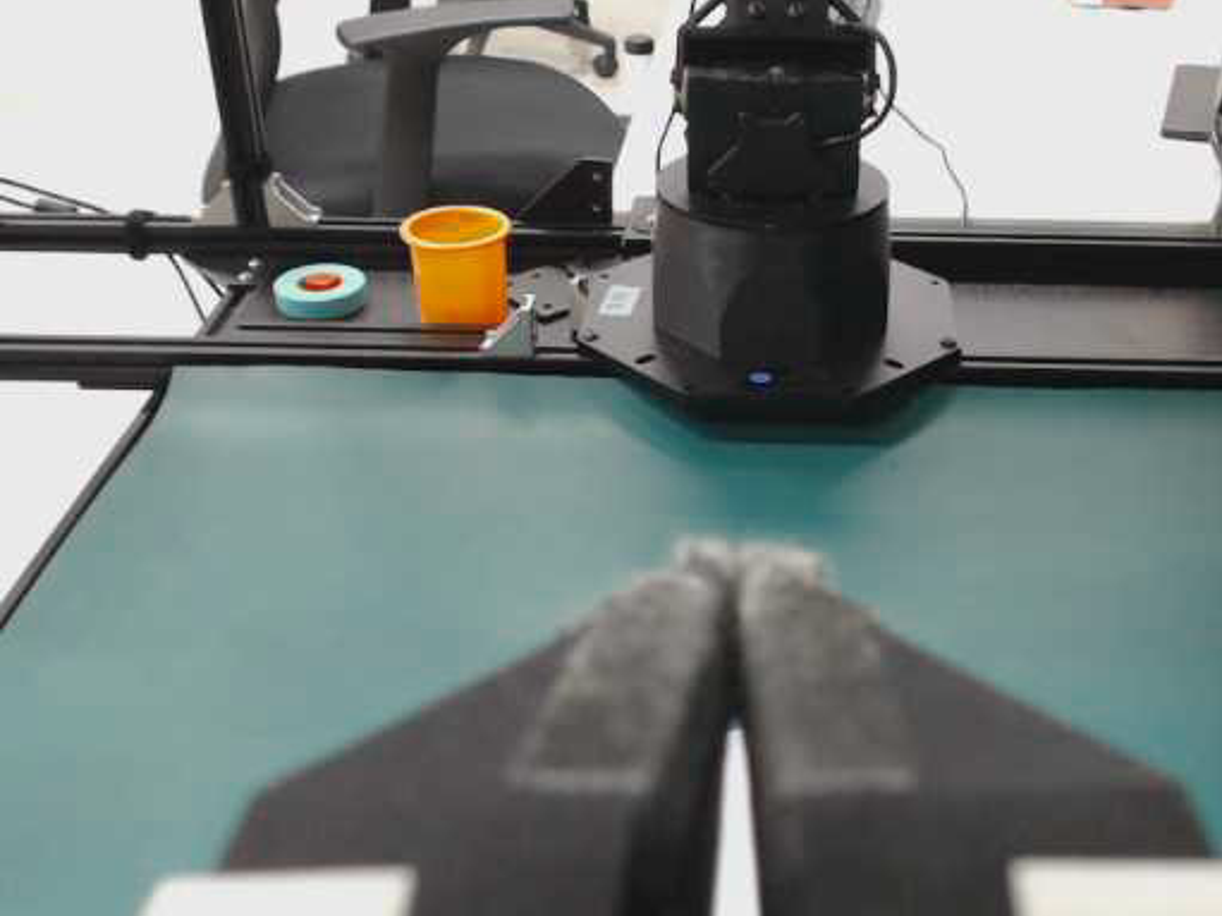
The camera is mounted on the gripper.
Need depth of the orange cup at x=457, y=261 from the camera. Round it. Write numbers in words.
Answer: eighty-seven centimetres
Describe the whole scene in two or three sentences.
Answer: A blurry dark gripper with its two fingers together points out over an empty blue-green work surface. At the far edge, a black robot base is mounted by a black metal frame, with a small container and a round ring-shaped item to its left. Behind the frame is a dark office chair on a bright, white floor.
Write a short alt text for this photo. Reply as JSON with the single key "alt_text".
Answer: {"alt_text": "View past a dark gripper over a teal work surface, with a black robot base and a few small items along the far edge."}
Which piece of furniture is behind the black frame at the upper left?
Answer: A dark office chair with armrests
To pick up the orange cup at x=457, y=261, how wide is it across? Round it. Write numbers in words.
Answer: five centimetres
